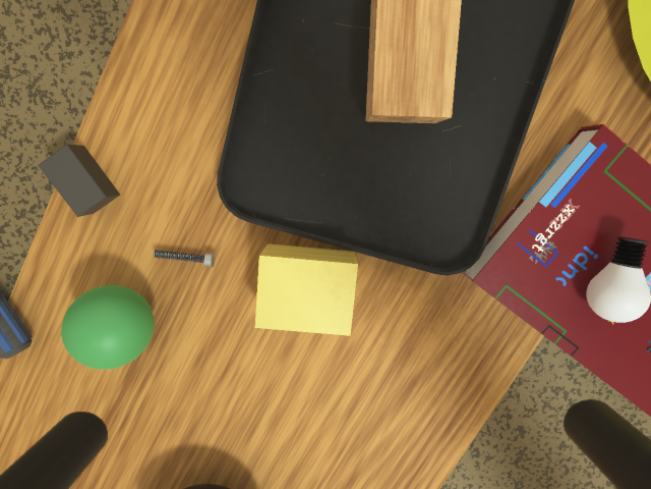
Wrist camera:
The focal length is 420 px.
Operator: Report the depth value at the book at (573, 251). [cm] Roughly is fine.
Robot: About 28 centimetres.
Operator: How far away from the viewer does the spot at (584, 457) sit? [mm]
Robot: 342 millimetres, roughly.
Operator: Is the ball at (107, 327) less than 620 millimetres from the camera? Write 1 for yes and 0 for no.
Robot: 1
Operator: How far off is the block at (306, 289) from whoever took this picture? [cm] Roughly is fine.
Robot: Maybe 27 centimetres.
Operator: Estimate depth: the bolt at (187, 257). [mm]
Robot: 300 millimetres, roughly.
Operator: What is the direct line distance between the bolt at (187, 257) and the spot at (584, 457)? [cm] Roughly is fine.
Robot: Somewhere around 35 centimetres.
